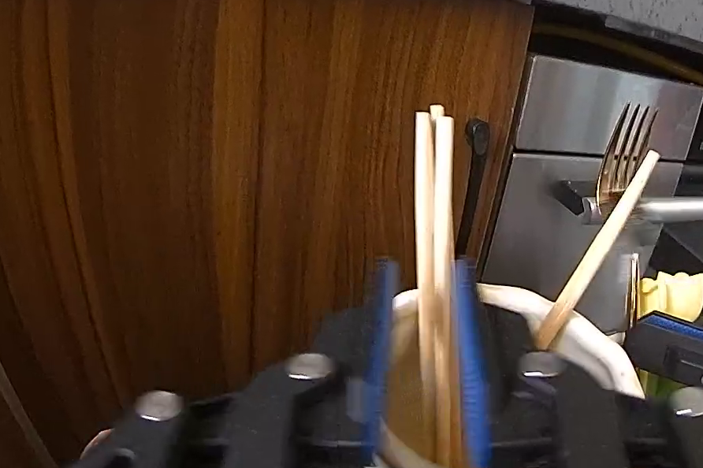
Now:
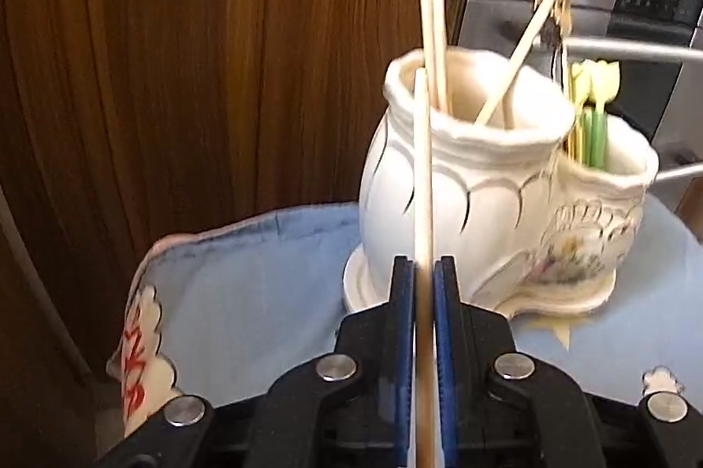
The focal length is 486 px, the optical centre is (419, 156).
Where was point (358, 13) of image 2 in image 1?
[376, 171]
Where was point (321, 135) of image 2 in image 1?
[329, 310]
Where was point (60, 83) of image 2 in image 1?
[30, 213]
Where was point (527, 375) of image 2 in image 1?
on the gripper
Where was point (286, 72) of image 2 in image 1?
[286, 236]
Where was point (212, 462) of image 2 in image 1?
on the gripper
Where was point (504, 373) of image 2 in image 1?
on the gripper
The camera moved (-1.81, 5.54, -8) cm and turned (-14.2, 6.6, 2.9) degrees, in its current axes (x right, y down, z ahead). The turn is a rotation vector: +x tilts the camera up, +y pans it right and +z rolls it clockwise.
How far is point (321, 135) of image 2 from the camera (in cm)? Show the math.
Match in image 1: (329, 310)
Lens distortion: too large to triangulate
Depth ≈ 46.8 cm
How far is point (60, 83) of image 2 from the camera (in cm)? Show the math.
Match in image 1: (30, 213)
Lens distortion: too large to triangulate
Depth ≈ 32.6 cm
